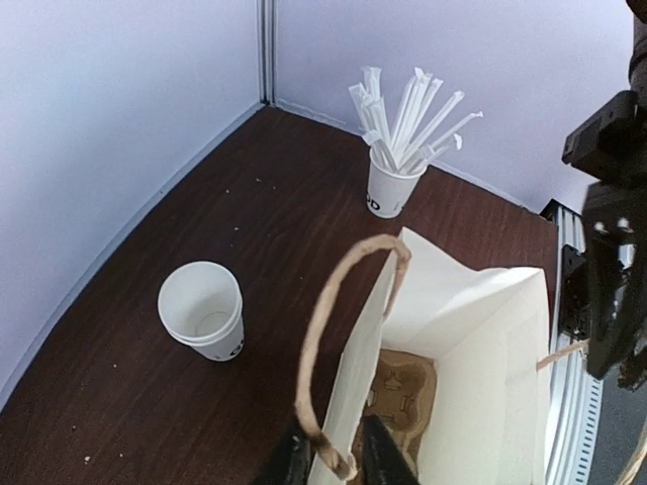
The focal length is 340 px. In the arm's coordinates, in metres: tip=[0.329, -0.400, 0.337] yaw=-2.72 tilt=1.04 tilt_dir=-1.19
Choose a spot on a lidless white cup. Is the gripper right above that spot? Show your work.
Lidless white cup: at (202, 307)
Going straight down, the gripper lands at: (314, 454)
Error right in the image ≈ -0.138 m
Error up in the image ≈ 0.152 m
Image right, in the arm's axes = (cos(yaw), sin(yaw)) = (cos(-2.72), sin(-2.72)) = (-0.912, -0.409)
Image up, in the arm's axes = (-sin(yaw), cos(yaw)) = (0.409, -0.912)
Move = error right * image right + error up * image up = -0.138 * (-0.912, -0.409) + 0.152 * (0.409, -0.912) = (0.188, -0.082) m
Target = tip + move = (0.329, -0.400) + (0.188, -0.082) = (0.517, -0.482) m
Distance to move = sqrt(0.188^2 + (-0.082)^2) = 0.205 m
Lined up (within 0.02 m)? 0.205 >= 0.02, so no
